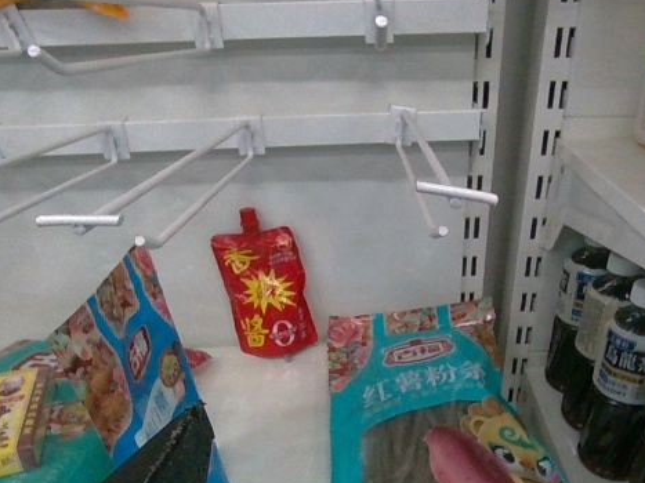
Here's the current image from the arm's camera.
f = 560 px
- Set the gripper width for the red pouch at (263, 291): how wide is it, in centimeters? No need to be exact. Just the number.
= 9
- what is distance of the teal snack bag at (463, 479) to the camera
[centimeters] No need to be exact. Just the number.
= 44
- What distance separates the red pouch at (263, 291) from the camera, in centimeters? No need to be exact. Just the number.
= 64
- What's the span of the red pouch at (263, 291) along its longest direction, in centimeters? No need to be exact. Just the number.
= 18
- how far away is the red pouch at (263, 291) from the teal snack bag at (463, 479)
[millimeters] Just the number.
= 325
